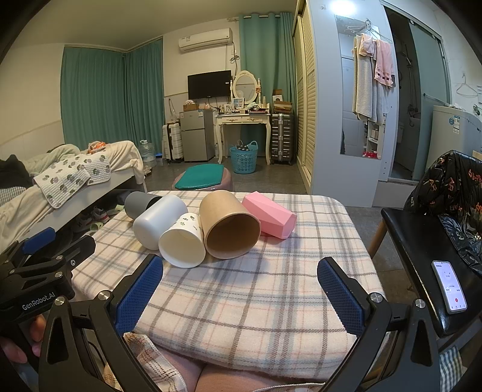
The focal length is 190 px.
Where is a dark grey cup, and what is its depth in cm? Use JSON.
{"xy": [138, 203], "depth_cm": 35.3}
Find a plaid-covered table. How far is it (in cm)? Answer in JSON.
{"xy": [271, 286], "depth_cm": 23.8}
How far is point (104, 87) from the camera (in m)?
2.176
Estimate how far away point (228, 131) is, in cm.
264.7
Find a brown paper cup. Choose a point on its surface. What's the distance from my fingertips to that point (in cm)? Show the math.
Where the fingertips would meet: at (242, 254), depth ~ 12.9 cm
Brown paper cup: at (230, 225), depth ~ 33.2 cm
Ahead = object depth - fingertip depth = 33.2 - 12.9 = 20.3 cm
Right of the fingertips ~ -2.0 cm
Down from the fingertips ~ 0.3 cm
Straight-line distance = sqrt(ahead**2 + right**2 + down**2) = sqrt(20.3**2 + (-2.0)**2 + 0.3**2) = 20.4 cm
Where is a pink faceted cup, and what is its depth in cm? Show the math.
Position in the image: (269, 219)
Edge pixels: (242, 200), (292, 231)
Size in the image = sqrt((292 - 242)**2 + (231 - 200)**2) = 59 px
Real size ~ 10.7 cm
Depth = focal length * real size / size in the image = 190 * 10.7 / 59 = 34.5 cm
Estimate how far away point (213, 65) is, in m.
2.336
